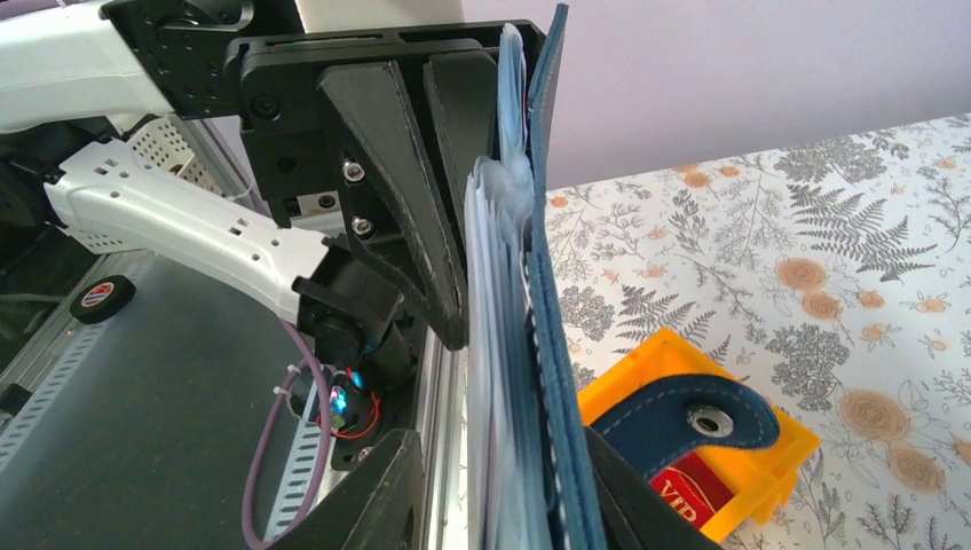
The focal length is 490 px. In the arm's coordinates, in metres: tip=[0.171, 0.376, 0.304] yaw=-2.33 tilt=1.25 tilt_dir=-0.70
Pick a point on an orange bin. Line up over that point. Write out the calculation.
Orange bin: at (757, 487)
Where the gripper would land: (497, 454)
Error right in the picture ≈ 0.107 m
Error up in the picture ≈ 0.075 m, after correcting for the viewing angle (in raw pixels, the point is below the landing spot)
Picture right, in the arm's axes = (cos(yaw), sin(yaw)) = (cos(-2.33), sin(-2.33)) = (-0.688, -0.725)
Picture up, in the arm's axes = (-sin(yaw), cos(yaw)) = (0.725, -0.688)
Move = error right · picture right + error up · picture up = 0.107 · (-0.688, -0.725) + 0.075 · (0.725, -0.688) = (-0.019, -0.129) m
Target = tip + move = (0.171, 0.376) + (-0.019, -0.129) = (0.152, 0.247) m
Length of the move = √((-0.019)² + (-0.129)²) = 0.130 m
Already lined up (within 0.02 m)? 0.130 ≥ 0.02, so no
